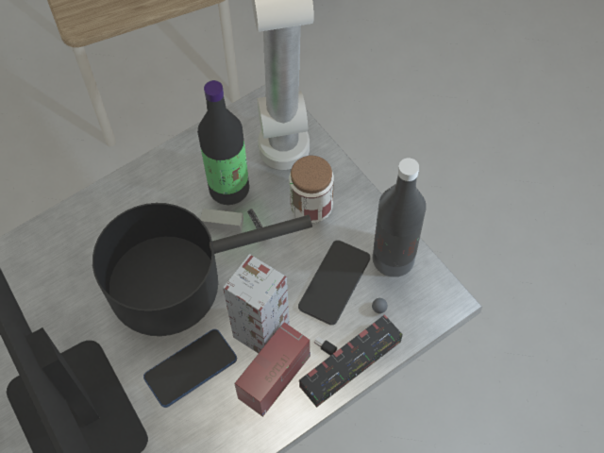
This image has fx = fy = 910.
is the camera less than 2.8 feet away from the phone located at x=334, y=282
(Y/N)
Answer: N.
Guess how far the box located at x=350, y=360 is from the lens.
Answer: 4.9 feet.
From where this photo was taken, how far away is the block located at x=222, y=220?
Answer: 5.4 feet.
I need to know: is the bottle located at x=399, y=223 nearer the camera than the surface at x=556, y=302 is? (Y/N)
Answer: Y.
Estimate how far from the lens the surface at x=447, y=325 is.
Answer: 5.1 feet.
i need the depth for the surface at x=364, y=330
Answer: 5.0 feet.
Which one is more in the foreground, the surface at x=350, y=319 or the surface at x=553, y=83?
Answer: The surface at x=350, y=319.
